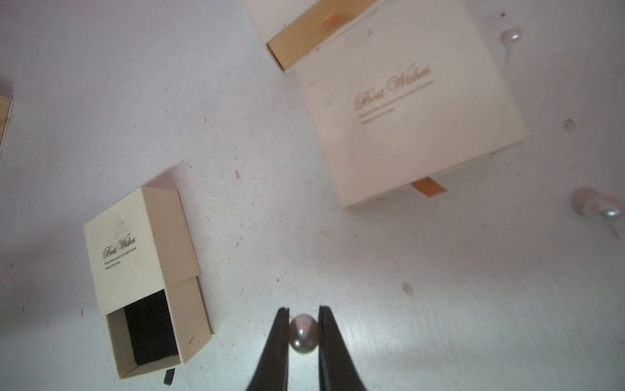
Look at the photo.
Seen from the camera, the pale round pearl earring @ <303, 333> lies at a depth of 9.4 cm.
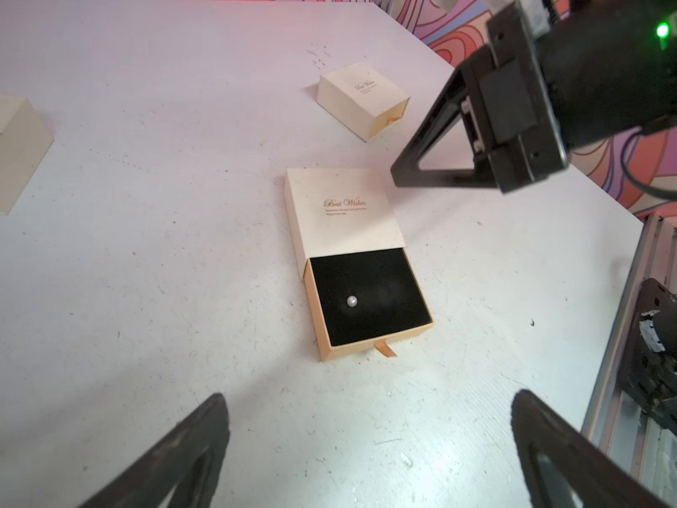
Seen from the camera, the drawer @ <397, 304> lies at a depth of 22.6 cm.
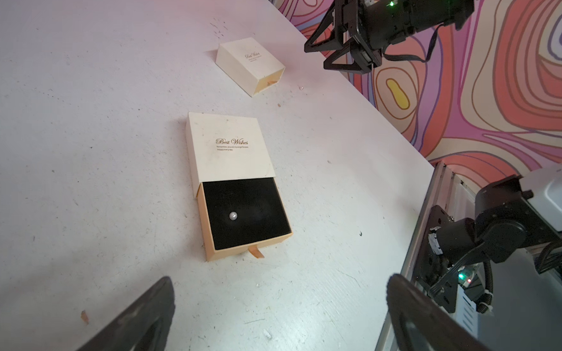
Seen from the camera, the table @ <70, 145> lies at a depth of 20.7 cm.
